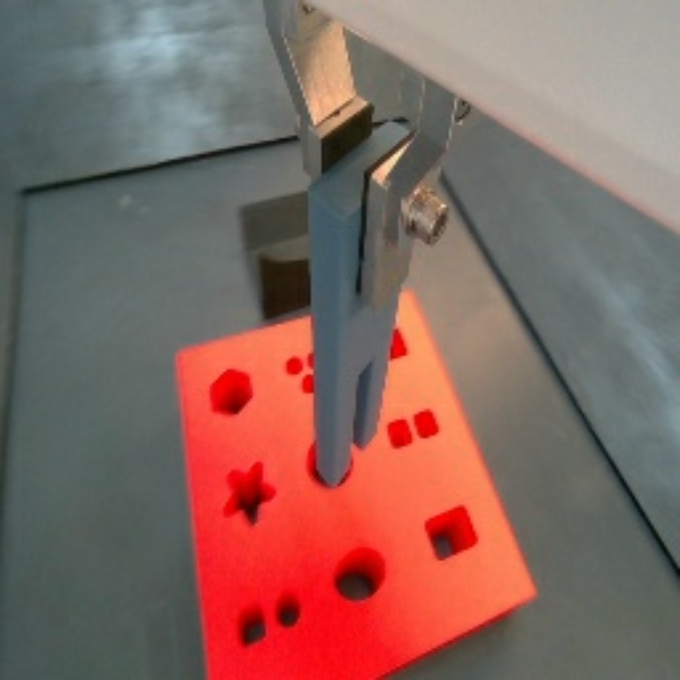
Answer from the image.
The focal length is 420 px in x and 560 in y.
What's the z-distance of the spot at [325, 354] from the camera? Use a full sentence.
The distance from the camera to the spot at [325, 354] comes out to 162 mm.

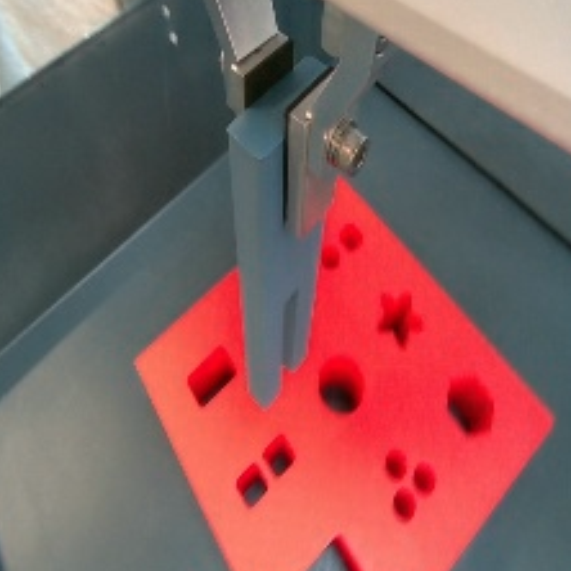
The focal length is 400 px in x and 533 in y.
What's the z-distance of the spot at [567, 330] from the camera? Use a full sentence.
The distance from the camera to the spot at [567, 330] comes out to 379 mm.

